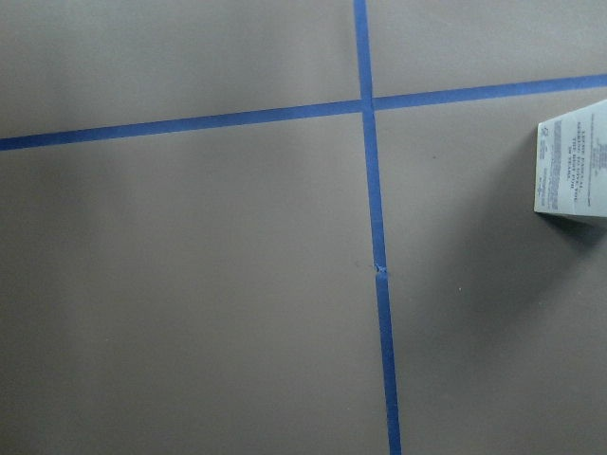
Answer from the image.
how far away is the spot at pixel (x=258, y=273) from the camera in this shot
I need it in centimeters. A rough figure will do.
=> 36 cm.
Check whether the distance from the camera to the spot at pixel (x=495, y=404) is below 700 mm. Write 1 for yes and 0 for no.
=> 1
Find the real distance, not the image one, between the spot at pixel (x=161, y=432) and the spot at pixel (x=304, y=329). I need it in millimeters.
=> 155 mm.
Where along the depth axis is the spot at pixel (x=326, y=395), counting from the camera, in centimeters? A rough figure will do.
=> 37 cm.
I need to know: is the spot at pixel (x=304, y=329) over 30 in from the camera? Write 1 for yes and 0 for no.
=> 0
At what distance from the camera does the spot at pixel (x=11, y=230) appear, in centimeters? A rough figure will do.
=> 37 cm.
